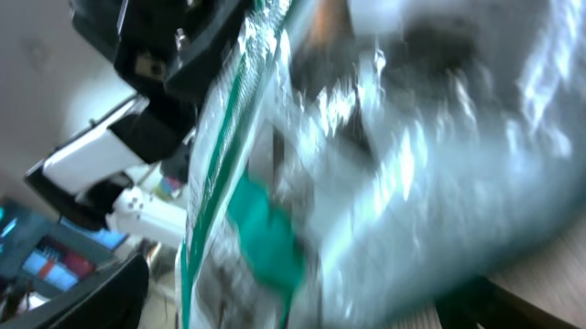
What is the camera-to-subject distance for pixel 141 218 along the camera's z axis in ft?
1.418

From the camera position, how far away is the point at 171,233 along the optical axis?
43.8 cm

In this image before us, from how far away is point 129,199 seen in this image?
1.419ft

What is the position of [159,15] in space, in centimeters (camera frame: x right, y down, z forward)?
(-7.0, -7.9, 15.8)

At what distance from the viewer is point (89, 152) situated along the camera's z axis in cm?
32.7

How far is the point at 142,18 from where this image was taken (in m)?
0.160

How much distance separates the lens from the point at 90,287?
71mm

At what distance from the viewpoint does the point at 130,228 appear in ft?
1.436

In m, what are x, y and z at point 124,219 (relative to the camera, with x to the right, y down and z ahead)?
(-0.241, 0.082, 0.431)

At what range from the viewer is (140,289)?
9.1 centimetres

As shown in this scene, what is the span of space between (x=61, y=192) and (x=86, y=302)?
1.362 feet

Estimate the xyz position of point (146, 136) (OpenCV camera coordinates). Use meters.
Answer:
(-0.136, -0.026, 0.278)

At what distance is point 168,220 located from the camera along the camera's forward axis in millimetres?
439

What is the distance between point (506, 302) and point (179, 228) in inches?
17.15
